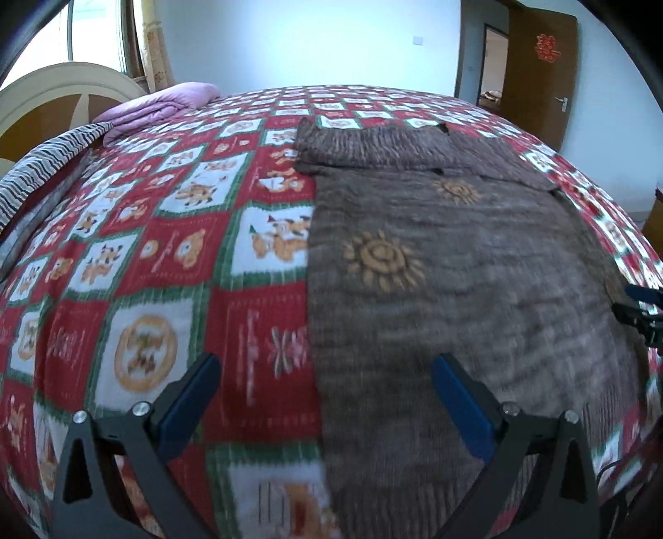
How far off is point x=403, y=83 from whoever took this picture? Roughly 164.5 cm
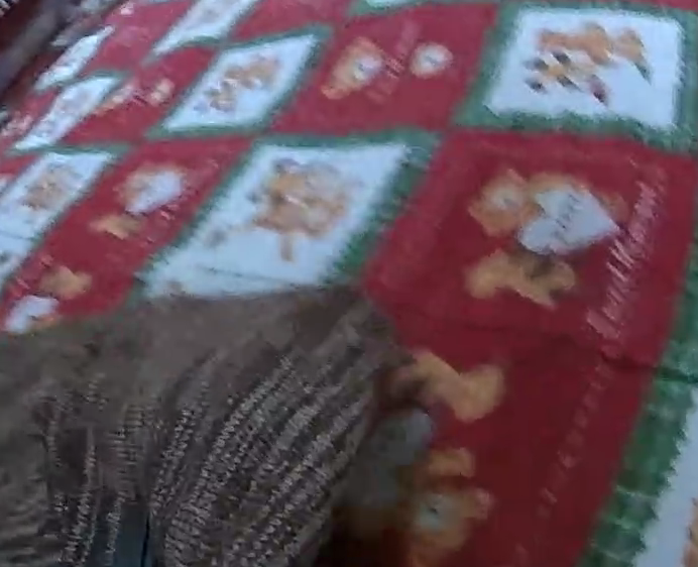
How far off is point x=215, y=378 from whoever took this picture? Roughly 11.3 cm
